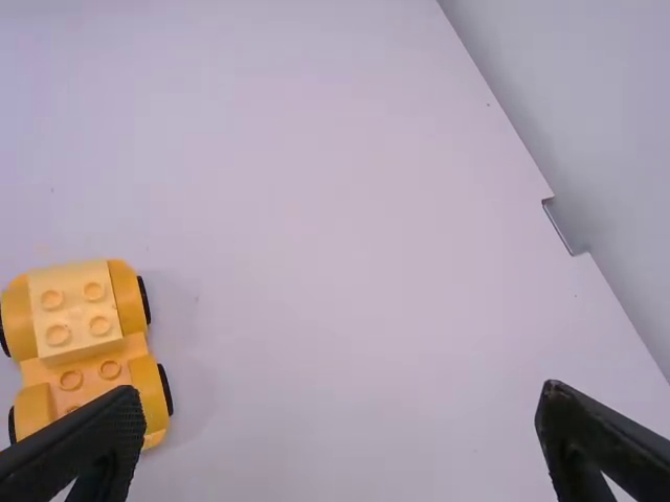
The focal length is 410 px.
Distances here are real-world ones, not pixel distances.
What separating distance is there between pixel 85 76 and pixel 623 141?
0.46 metres

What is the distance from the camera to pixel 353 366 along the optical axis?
10.27 inches

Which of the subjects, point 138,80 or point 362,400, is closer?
point 362,400

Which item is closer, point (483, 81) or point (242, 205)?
point (242, 205)

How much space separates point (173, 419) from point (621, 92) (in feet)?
1.50

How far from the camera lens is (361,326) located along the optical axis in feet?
0.90

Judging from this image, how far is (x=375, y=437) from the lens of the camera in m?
0.25

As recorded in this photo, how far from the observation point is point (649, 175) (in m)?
0.38

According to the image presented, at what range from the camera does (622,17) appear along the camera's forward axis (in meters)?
0.37

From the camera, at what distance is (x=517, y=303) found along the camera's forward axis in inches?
13.49

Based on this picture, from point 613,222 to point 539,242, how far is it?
0.299 feet

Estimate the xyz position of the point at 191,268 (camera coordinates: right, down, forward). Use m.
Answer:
(-0.087, 0.007, 0.247)

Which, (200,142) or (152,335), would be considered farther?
(200,142)

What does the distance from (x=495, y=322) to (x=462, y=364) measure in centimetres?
5.2

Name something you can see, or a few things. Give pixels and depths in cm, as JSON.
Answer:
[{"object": "part-built yellow car", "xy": [76, 303], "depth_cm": 18.0}]

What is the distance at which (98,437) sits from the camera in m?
0.08

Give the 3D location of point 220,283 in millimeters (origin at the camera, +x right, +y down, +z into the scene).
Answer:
(-70, 17, 250)

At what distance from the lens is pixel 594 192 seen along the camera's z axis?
0.42 metres
